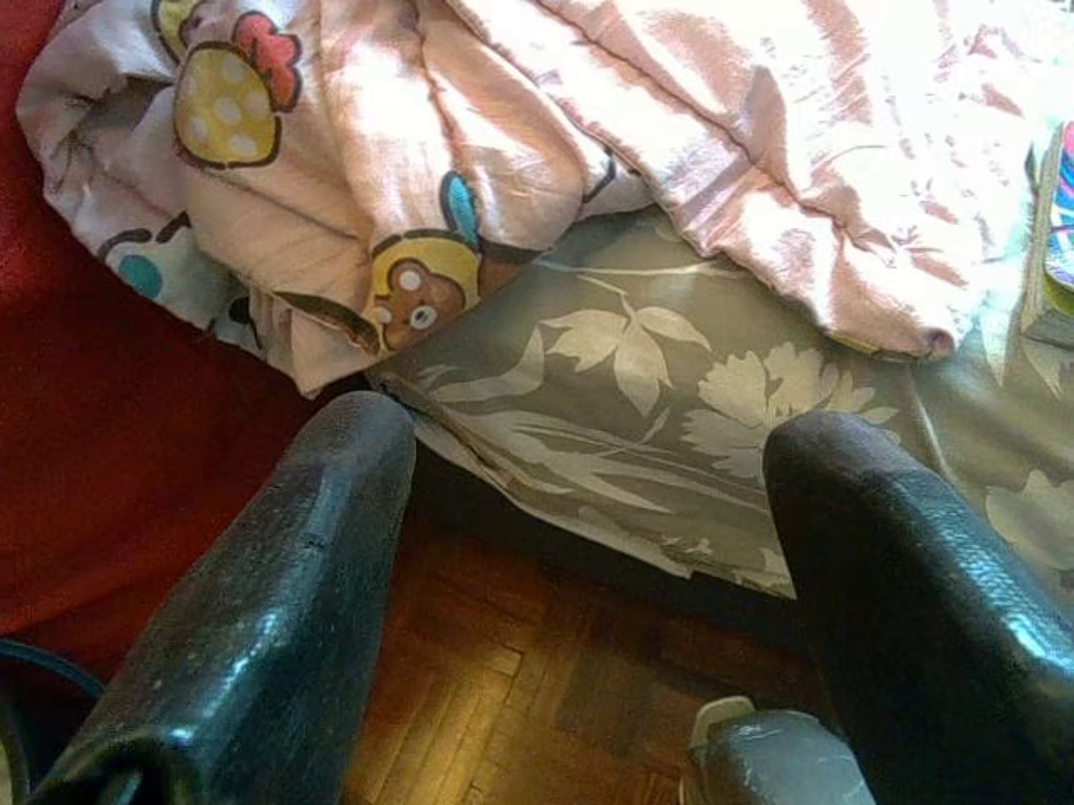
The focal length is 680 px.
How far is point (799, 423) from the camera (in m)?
0.10
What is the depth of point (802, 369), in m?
0.33
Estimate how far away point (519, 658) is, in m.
0.67
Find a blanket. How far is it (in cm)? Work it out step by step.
Location: (319, 176)
Opposite edges: (47, 196), (1021, 196)
Apparent span = 1021 - 47 = 974 px
Physical span ≈ 52.7 cm
Distance from the camera = focal length × physical span / apparent span = 680 × 52.7 / 974 = 36.8 cm
